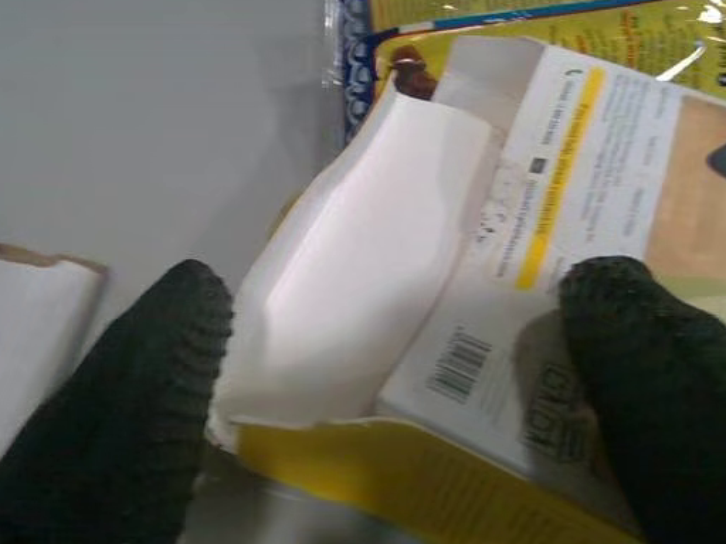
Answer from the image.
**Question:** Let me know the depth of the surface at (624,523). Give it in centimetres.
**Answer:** It's 9 centimetres away.

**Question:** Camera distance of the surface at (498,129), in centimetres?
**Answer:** Somewhere near 13 centimetres.

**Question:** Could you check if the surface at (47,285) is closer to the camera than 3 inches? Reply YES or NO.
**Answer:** NO

